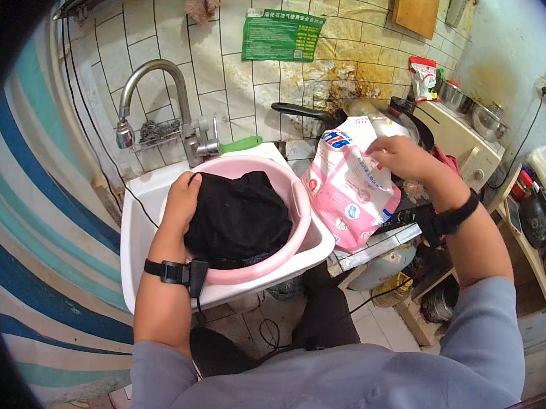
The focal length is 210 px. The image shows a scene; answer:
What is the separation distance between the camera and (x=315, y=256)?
41.5cm

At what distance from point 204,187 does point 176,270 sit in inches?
7.12

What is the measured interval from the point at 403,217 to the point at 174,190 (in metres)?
0.551

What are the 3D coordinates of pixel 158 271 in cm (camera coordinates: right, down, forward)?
(-18.9, 10.6, 29.3)

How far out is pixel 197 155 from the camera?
0.538m

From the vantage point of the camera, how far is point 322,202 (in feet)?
1.447

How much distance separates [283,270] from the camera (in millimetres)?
394

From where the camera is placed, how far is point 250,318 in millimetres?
1048

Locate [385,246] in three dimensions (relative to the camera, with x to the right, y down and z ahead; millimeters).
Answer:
(302, 112, 500)

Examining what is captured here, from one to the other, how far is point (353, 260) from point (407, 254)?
0.454 metres

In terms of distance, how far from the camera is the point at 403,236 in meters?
0.509

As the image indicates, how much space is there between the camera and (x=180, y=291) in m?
0.299

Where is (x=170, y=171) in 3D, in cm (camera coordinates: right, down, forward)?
(-29.7, -9.5, 55.3)

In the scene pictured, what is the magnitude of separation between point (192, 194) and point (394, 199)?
1.230 ft

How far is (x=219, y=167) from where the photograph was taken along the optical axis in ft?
1.750

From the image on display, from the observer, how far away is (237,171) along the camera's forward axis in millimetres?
525
